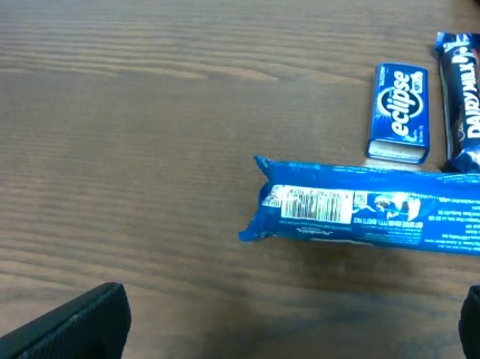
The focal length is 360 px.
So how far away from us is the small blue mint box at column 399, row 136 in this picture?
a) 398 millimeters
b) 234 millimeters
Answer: b
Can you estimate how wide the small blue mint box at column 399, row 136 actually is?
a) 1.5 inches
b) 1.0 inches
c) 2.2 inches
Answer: a
